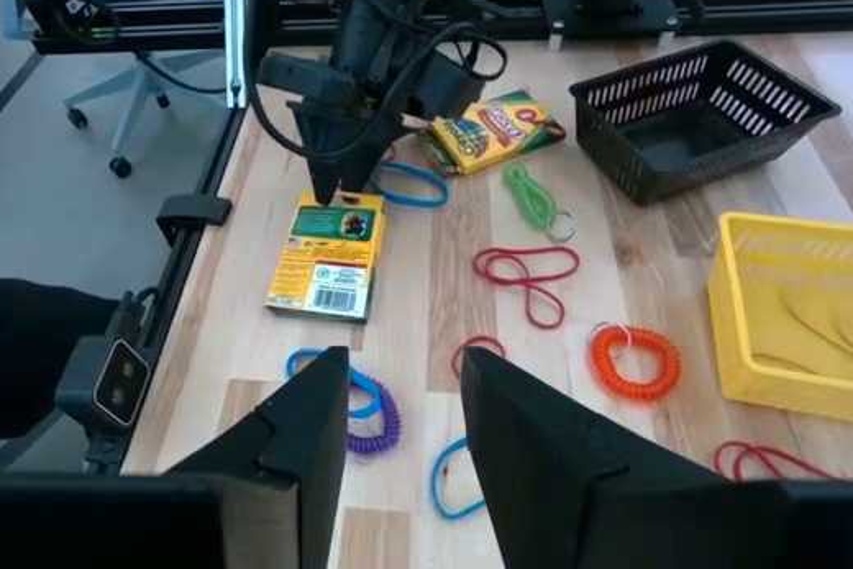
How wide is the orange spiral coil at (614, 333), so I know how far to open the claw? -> About 0.053 m
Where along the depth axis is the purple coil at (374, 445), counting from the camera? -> About 0.320 m
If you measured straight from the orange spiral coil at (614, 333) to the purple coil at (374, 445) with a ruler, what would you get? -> About 0.172 m
